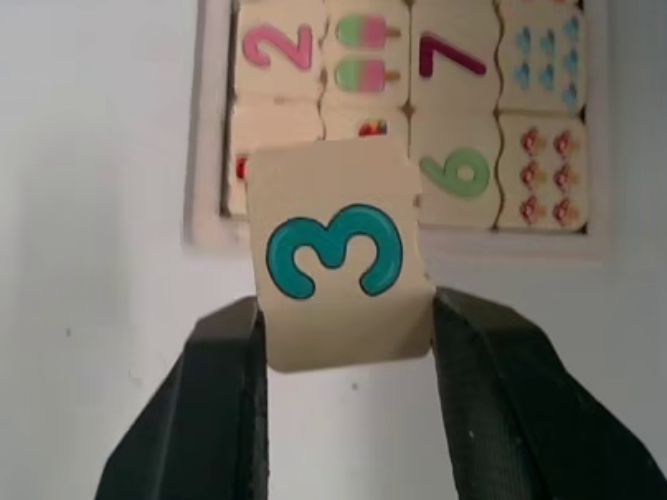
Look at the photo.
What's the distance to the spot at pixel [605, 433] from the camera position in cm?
6.7 cm from the camera.
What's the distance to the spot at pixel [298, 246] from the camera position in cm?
9.6 cm from the camera.
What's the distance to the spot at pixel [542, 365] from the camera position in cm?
7.6 cm from the camera.
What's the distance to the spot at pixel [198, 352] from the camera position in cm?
7.7 cm from the camera.
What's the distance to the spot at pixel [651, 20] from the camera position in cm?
21.6 cm from the camera.
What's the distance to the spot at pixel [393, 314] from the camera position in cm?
9.9 cm from the camera.
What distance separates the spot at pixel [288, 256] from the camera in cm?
Estimated at 9.6 cm.
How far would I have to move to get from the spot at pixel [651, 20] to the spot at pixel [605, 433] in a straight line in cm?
My estimate is 19.1 cm.
